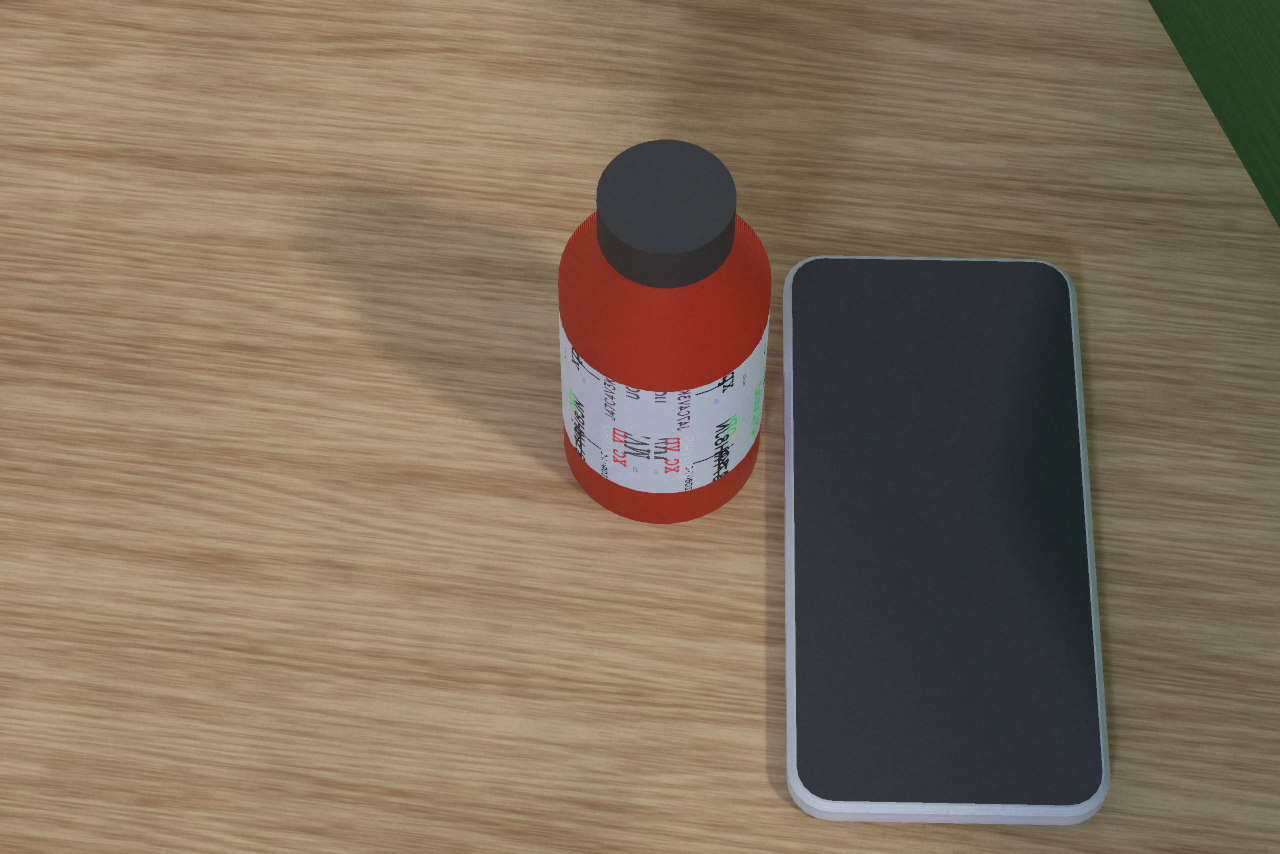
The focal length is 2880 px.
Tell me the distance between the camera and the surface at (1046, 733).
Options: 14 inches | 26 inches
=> 26 inches
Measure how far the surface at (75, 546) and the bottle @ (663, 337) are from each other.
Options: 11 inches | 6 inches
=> 6 inches
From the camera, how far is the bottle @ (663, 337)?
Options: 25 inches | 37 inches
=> 25 inches
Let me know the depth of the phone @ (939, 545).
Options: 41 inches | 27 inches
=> 27 inches
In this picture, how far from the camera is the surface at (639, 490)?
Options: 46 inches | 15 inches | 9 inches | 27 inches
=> 27 inches
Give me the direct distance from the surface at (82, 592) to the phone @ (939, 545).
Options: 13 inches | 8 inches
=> 8 inches
